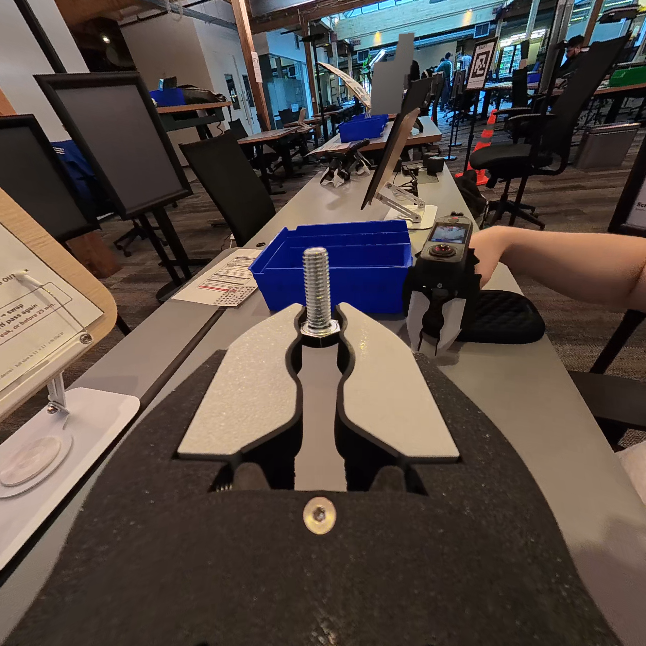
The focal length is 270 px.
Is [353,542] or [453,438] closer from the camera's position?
[353,542]

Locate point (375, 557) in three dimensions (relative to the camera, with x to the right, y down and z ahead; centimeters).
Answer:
(0.9, 3.8, 4.4)

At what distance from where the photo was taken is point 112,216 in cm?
441.0

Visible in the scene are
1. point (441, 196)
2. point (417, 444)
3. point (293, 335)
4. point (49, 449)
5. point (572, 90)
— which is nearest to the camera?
point (417, 444)

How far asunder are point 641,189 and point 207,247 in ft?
9.971

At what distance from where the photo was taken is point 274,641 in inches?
1.45

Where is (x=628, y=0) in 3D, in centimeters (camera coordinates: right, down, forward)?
(487.6, -515.0, 436.5)

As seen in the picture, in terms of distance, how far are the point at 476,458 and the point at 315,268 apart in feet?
0.245

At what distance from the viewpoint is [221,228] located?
336.2 cm

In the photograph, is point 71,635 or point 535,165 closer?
point 71,635

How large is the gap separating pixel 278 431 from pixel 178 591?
0.032m

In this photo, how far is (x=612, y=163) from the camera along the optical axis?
3.065 metres

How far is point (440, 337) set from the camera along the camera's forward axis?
38.1cm

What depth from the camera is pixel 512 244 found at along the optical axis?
0.380 m

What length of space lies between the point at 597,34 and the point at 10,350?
7533 mm

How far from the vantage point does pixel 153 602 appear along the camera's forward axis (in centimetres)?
4.0

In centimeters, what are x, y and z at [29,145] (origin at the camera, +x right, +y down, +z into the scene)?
(-80.2, -48.8, 74.8)

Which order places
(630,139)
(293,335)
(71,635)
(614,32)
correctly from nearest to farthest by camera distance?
(71,635) < (293,335) < (630,139) < (614,32)

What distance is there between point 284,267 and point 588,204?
3.128 metres

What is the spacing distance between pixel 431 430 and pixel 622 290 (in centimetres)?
48.4

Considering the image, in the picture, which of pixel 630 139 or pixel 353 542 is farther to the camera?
pixel 630 139

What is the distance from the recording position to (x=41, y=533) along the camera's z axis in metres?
0.295

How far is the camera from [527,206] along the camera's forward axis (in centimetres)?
233.9
